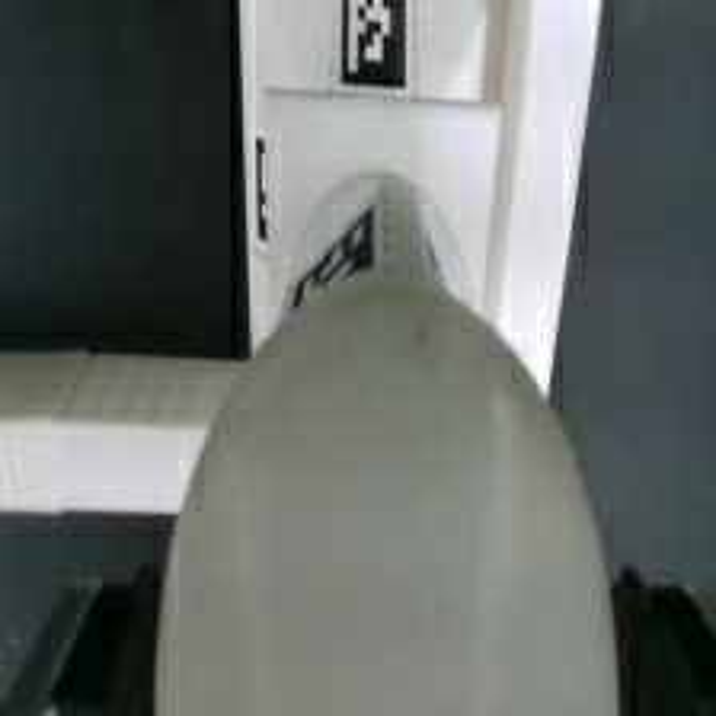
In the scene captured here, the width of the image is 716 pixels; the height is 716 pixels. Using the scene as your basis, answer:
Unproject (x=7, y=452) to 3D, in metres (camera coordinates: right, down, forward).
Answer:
(-0.122, 0.019, 0.173)

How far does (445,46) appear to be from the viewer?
16.0 cm

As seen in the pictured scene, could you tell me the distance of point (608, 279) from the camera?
200mm

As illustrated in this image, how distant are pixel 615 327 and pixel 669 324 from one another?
0.022m

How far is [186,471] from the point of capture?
17.8 cm

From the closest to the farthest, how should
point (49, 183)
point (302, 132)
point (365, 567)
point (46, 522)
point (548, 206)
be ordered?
1. point (365, 567)
2. point (302, 132)
3. point (548, 206)
4. point (49, 183)
5. point (46, 522)

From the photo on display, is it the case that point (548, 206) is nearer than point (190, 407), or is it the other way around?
point (548, 206)

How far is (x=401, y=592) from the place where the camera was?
6.3cm

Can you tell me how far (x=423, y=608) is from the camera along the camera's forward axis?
0.205 ft

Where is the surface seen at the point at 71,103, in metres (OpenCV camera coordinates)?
(-0.101, -0.048, 0.175)

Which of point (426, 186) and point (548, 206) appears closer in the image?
point (426, 186)

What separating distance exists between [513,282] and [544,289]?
1.1 centimetres

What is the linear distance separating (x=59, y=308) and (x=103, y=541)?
0.206 feet

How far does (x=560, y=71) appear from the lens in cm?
14.9

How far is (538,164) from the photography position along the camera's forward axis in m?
0.156

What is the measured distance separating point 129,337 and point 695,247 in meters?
0.222

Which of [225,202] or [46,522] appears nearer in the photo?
[225,202]

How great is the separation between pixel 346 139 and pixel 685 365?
16.8cm

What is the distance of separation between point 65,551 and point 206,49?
0.141m

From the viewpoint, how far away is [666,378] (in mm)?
212

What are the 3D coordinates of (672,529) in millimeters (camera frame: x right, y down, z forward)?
(142, 45, 232)

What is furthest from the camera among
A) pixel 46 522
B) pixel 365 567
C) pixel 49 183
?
pixel 46 522

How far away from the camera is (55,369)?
19.1cm
